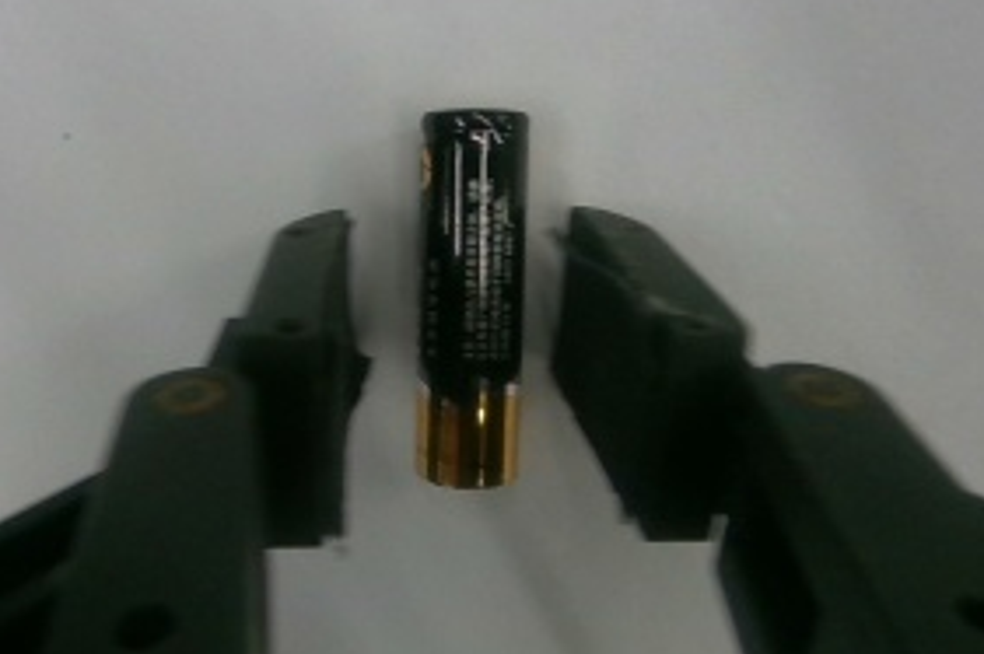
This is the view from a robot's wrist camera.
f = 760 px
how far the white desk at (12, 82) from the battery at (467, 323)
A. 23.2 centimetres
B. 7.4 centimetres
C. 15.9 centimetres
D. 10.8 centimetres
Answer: B
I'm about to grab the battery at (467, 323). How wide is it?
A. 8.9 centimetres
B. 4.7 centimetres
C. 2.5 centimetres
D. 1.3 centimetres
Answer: D
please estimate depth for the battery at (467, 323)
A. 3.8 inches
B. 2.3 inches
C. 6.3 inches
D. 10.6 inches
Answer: A
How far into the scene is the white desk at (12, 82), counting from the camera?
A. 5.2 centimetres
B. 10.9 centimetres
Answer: B
